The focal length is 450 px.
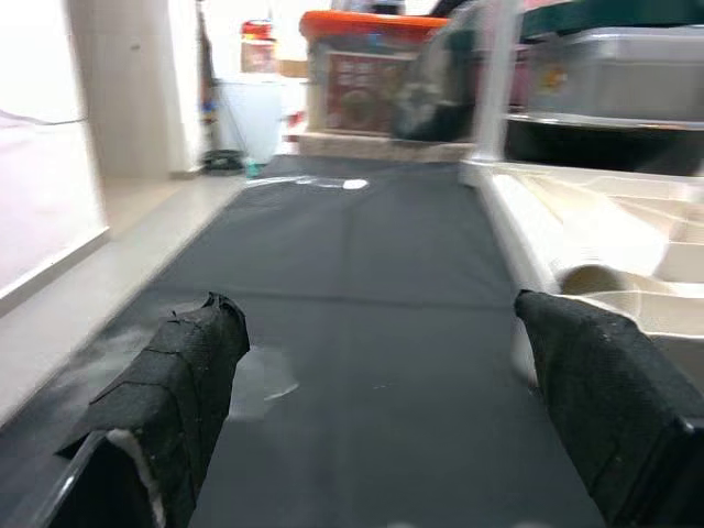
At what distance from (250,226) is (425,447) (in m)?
0.312

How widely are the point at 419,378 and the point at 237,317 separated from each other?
165 mm

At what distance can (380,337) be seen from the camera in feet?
0.924

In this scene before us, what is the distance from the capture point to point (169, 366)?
2.75 inches

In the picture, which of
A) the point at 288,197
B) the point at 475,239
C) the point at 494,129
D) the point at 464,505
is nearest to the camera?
the point at 464,505

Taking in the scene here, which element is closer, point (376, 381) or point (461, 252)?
point (376, 381)

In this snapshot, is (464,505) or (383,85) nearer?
(464,505)

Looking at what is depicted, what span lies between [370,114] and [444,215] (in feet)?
2.327

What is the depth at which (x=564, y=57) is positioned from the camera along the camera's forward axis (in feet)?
2.712

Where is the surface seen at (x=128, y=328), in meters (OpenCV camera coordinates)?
(-0.140, 0.040, 0.274)

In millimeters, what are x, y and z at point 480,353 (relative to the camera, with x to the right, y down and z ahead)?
(74, 54, 270)

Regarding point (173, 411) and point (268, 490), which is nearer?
point (173, 411)

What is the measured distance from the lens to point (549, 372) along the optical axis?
90 millimetres

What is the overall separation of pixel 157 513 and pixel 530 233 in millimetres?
391

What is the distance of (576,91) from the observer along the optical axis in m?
0.800

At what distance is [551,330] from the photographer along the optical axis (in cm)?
9.1

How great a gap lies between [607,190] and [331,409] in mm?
584

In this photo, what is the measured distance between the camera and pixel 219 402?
3.44 inches

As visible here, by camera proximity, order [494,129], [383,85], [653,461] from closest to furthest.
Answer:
[653,461] < [494,129] < [383,85]

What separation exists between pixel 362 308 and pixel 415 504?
0.511ft

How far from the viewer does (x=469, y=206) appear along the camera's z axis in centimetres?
57.1

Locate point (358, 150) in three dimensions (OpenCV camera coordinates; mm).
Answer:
(2, -290, 1153)

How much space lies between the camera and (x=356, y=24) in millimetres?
1077
